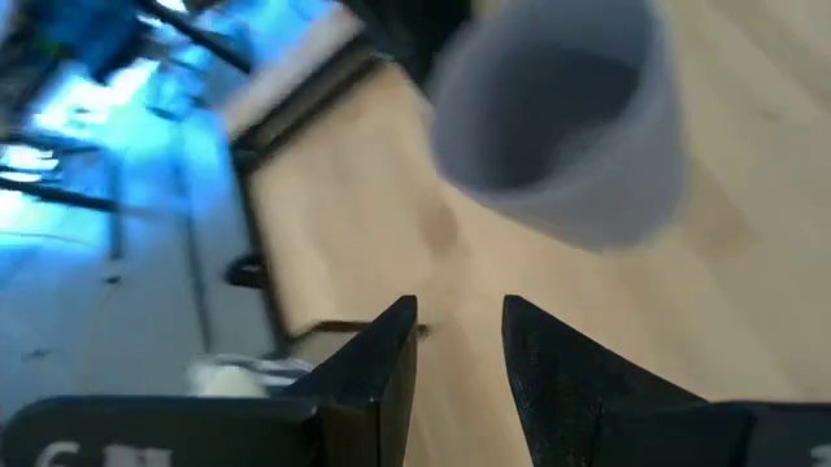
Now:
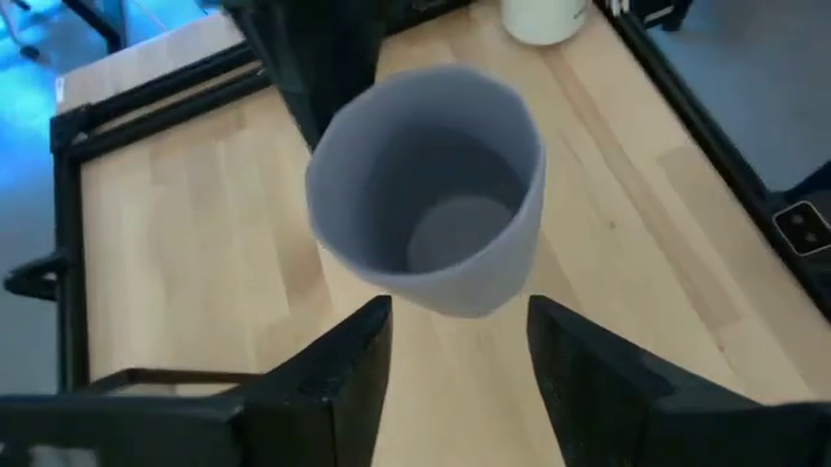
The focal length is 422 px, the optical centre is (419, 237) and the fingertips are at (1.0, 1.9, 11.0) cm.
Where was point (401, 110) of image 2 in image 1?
[519, 35]
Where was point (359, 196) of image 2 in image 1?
[478, 134]
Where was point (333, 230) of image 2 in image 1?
[456, 164]
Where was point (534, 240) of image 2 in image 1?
[678, 148]
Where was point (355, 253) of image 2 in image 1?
[476, 177]
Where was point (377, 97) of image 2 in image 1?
[494, 30]
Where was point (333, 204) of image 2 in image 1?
[456, 143]
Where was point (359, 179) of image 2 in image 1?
[475, 118]
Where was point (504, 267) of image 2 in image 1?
[639, 177]
